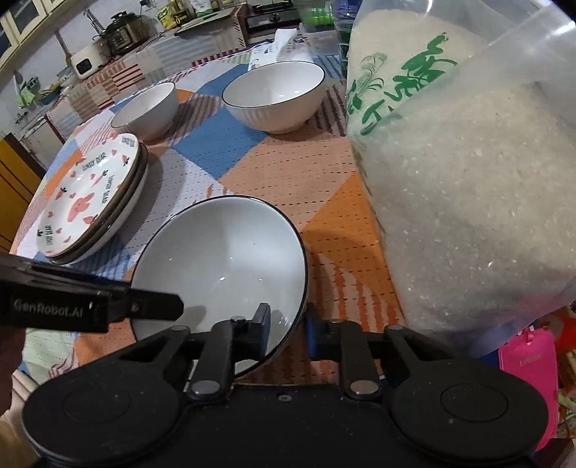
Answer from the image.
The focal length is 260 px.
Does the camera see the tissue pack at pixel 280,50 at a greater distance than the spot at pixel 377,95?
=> Yes.
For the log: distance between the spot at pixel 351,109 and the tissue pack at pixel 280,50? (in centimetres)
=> 26 centimetres.
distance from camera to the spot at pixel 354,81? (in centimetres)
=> 12 centimetres.
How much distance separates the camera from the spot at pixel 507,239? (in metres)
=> 0.06 metres.
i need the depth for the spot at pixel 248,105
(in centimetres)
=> 29 centimetres.
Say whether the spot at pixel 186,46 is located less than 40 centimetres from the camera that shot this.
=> No.
